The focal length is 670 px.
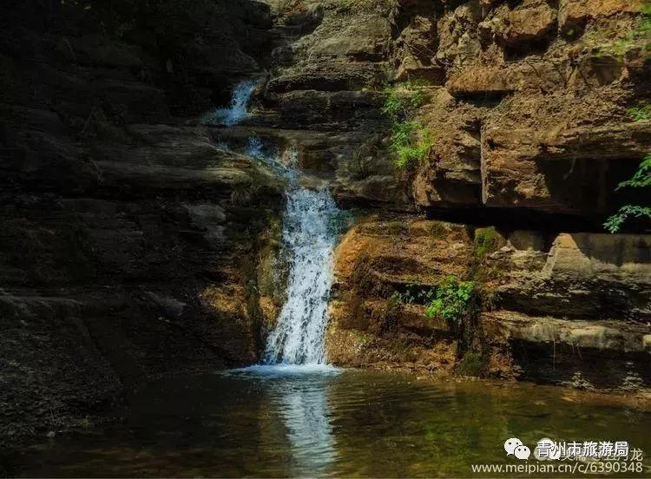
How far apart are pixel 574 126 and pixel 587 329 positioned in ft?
10.8

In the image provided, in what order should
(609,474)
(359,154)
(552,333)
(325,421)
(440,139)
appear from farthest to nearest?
(359,154) → (440,139) → (552,333) → (325,421) → (609,474)

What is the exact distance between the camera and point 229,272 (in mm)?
14719

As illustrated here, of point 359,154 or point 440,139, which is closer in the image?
point 440,139

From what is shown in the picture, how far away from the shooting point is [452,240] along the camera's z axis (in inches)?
542

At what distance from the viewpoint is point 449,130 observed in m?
13.5

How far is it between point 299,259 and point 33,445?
8.08m

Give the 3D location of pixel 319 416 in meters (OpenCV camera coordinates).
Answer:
(-0.08, 2.44, 9.22)

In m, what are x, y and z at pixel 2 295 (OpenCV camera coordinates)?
(-5.04, 0.87, 10.40)

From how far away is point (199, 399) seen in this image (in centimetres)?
1023

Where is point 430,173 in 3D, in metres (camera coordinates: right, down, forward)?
(2.24, -1.39, 14.18)

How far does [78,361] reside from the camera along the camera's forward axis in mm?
9805

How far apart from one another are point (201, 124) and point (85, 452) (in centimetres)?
1405

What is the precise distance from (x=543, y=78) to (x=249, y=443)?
8.04m

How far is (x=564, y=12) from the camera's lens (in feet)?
36.9

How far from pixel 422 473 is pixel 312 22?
22610 millimetres

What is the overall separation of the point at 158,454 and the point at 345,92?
47.4 ft

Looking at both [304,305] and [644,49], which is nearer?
[644,49]

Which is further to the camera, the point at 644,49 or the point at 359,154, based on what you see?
the point at 359,154

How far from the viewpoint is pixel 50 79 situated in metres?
18.5

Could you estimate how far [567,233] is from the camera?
11.6 meters

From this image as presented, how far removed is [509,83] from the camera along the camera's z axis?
40.2ft

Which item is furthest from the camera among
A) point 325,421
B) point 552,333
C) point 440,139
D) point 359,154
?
point 359,154
